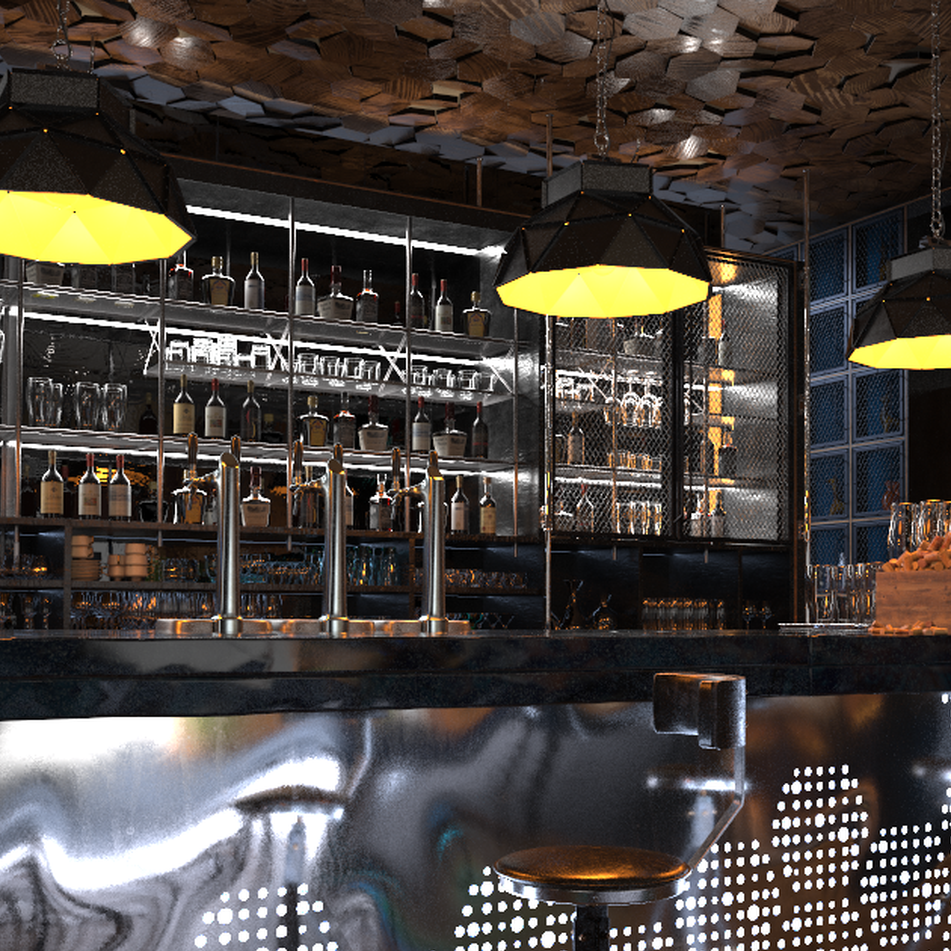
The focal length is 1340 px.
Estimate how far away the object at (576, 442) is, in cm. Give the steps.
Edge pixels: (575, 412), (575, 465)
Real span: about 27.0 cm
Span in pixels = 465 - 412 = 53 px
Distance = focal length * real span / span in pixels = 1340 * 27.0 / 53 = 682.6 cm
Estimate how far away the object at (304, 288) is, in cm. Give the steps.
Edge pixels: (305, 258), (304, 317)
Real span: about 26.6 cm
Span in pixels = sqrt((305 - 304)^2 + (317 - 258)^2) = 59 px
Distance = focal length * real span / span in pixels = 1340 * 26.6 / 59 = 604.1 cm
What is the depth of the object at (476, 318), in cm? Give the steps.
Edge pixels: (477, 291), (476, 339)
Real span: about 23.2 cm
Span in pixels = sqrt((477 - 476)^2 + (339 - 291)^2) = 48 px
Distance = focal length * real span / span in pixels = 1340 * 23.2 / 48 = 647.7 cm
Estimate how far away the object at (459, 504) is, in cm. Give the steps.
Edge pixels: (459, 476), (459, 533)
Real span: about 27.4 cm
Span in pixels = 533 - 476 = 57 px
Distance = focal length * real span / span in pixels = 1340 * 27.4 / 57 = 644.1 cm
